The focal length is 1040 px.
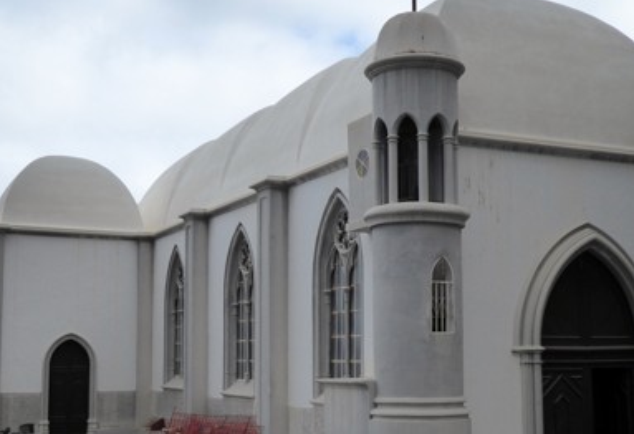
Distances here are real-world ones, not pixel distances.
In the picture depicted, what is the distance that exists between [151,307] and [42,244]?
3064mm

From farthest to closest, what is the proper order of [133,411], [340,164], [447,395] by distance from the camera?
[133,411] → [340,164] → [447,395]

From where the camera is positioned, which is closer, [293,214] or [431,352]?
[431,352]

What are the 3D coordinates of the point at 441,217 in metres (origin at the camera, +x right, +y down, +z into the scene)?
(1.63, 0.01, 13.55)

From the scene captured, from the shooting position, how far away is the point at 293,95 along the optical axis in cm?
2213

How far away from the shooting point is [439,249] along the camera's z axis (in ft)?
44.5

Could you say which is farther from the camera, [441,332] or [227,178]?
[227,178]

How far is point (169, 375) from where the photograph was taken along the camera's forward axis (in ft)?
81.2

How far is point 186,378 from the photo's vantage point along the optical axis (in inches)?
881

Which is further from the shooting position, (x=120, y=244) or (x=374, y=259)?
(x=120, y=244)

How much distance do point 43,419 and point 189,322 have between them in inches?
187

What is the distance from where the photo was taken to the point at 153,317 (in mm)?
25954

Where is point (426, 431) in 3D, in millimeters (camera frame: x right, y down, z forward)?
(1375, 2698, 12991)

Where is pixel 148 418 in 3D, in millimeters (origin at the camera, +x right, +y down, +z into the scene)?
(-4124, 4917, 25448)

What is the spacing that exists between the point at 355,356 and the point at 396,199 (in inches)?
147

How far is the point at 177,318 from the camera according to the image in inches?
980

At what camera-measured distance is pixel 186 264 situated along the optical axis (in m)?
23.0

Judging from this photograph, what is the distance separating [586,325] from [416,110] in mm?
4451

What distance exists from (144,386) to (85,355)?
5.39 ft

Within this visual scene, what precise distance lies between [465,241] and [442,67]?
7.92ft

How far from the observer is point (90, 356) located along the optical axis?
25.4 metres

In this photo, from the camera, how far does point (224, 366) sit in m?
21.4

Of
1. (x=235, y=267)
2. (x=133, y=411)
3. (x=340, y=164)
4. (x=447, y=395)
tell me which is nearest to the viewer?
(x=447, y=395)
